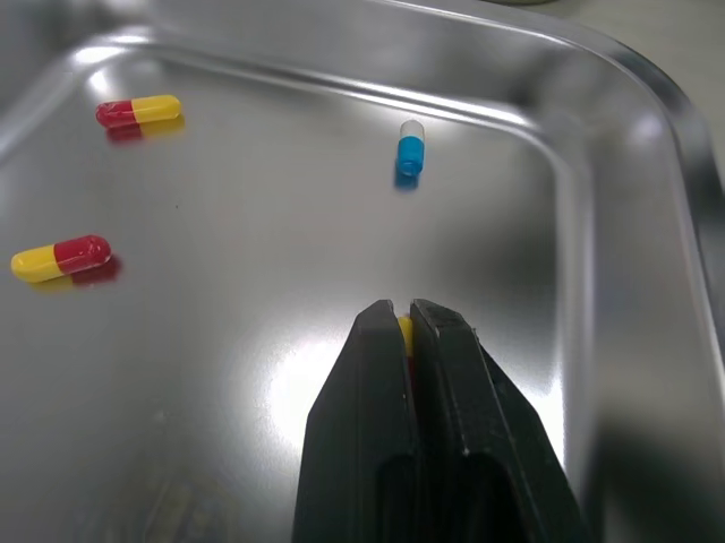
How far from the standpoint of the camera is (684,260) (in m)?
0.09

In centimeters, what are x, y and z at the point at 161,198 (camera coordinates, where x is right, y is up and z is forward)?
(-5.6, 2.0, 12.2)

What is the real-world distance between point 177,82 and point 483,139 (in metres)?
0.10

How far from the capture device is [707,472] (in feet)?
0.24

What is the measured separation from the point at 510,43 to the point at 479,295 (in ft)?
0.27

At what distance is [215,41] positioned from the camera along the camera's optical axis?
0.494ft

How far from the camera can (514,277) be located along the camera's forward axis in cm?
11.4

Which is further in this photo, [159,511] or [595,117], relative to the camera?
[595,117]

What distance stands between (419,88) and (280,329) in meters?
0.09

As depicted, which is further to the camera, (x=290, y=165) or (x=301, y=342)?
(x=290, y=165)

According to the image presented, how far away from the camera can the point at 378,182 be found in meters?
0.13

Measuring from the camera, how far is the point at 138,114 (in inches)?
5.13

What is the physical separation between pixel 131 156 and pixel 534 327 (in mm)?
121

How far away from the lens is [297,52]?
148 mm

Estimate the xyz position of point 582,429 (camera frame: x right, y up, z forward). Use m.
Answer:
(0.045, -0.033, 0.093)

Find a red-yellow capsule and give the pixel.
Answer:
(404,335)

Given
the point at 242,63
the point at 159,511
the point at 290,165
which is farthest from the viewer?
the point at 242,63

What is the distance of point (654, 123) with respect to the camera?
116 millimetres
